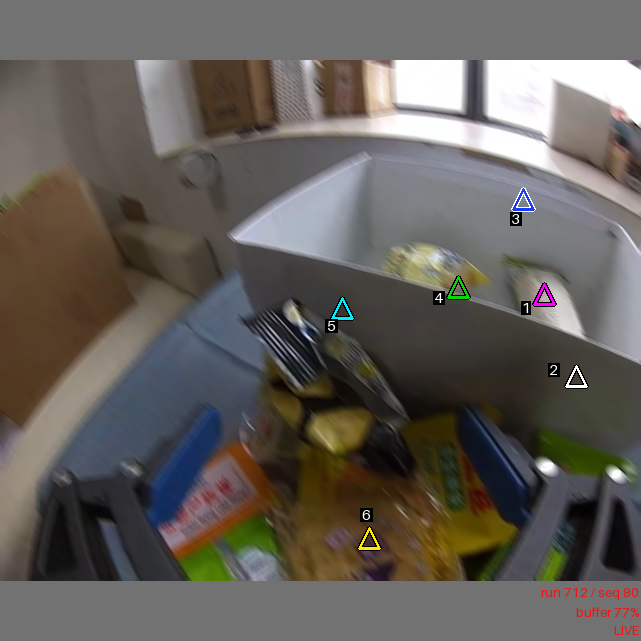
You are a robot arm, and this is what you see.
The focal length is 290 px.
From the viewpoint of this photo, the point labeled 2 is 8.7 cm away.
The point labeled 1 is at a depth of 18.9 cm.
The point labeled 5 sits 14.2 cm from the camera.
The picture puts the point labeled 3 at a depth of 20.6 cm.
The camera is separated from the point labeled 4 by 22.1 cm.
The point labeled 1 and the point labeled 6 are 22.7 cm apart.
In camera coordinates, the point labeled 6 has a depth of 10.1 cm.
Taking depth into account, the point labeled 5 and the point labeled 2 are 11.9 cm apart.
